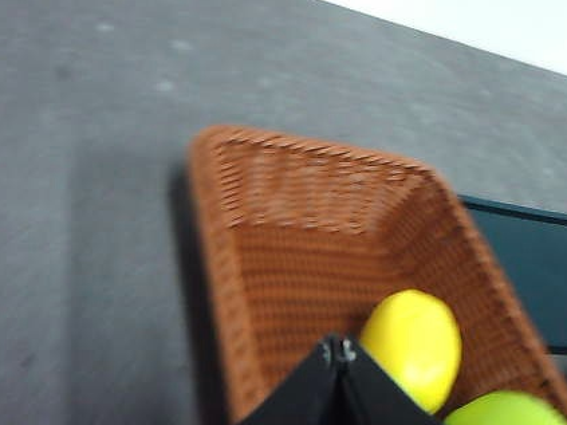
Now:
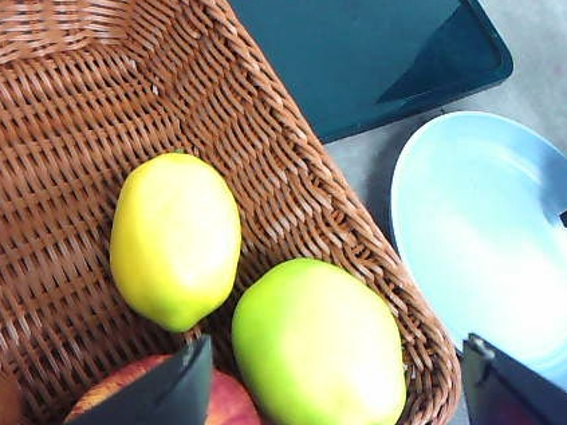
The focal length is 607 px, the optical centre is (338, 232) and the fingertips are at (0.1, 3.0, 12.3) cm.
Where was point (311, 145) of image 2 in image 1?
[522, 319]
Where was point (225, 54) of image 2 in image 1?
[461, 250]
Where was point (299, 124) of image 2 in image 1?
[514, 302]
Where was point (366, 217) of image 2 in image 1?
[563, 386]
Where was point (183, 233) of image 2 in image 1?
[419, 339]
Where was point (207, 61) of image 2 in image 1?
[446, 253]
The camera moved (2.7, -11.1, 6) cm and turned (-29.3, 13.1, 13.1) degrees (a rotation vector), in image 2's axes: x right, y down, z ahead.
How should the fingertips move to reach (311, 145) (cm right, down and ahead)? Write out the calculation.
Match in image 1: (522, 319)
Lens distortion: small
With the camera's turn undone = (522, 319) rotated by (29.3, -13.1, -13.1) degrees = (362, -29)
Shift in y = -29 - 145 = -174 px
Pixels from centre = -29 - 232 = -261 px
Depth = (focal length * move down - pixels from centre * move ahead) / shift = (607 * (-11.1) - (-261) * 6) / (-174) = (-6737.7 - (-1566)) / (-174) = -5171.7 / (-174) = 29.7 cm
Right of the camera = (x - centre x) * depth / focal length = (311 - 338) * 29.7 / 607 = -1.3 cm
Down from the camera = (y - centre y) * depth / focal length = (145 - 232) * 29.7 / 607 = -4.3 cm
From the fingertips = (right, down, depth) - fingertips = (-1.3, -4.3, 29.7) - (0.1, 3.0, 12.3) = (-1.4, -7.3, 17.4) cm
Is that point where the fingertips would close? no
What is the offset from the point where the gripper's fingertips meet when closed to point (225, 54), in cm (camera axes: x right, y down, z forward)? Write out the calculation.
Match in image 1: (461, 250)
Lens distortion: small
With the camera's turn undone = (461, 250) rotated by (29.3, -13.1, -13.1) degrees = (287, -97)
Shift in y = -97 - 54 = -151 px
Pixels from centre = -97 - 232 = -329 px
Depth = (focal length * move down - pixels from centre * move ahead) / shift = (607 * (-11.1) - (-329) * 6) / (-151) = (-6737.7 - (-1974)) / (-151) = -4763.7 / (-151) = 31.5 cm
Right of the camera = (x - centre x) * depth / focal length = (225 - 338) * 31.5 / 607 = -5.9 cm
Down from the camera = (y - centre y) * depth / focal length = (54 - 232) * 31.5 / 607 = -9.2 cm
From the fingertips = (right, down, depth) - fingertips = (-5.9, -9.2, 31.5) - (0.1, 3.0, 12.3) = (-6.0, -12.2, 19.2) cm
Is that point where the fingertips would close? no
